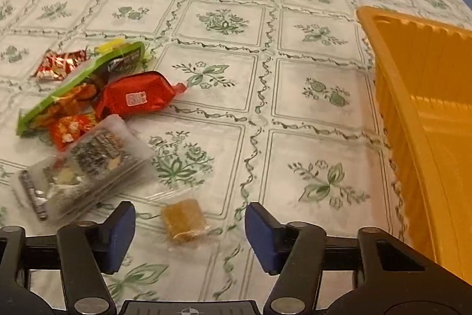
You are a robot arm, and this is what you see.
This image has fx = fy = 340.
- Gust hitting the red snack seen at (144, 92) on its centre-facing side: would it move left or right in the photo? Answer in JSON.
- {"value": "left"}
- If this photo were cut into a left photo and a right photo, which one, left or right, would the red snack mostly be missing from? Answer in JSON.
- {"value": "right"}
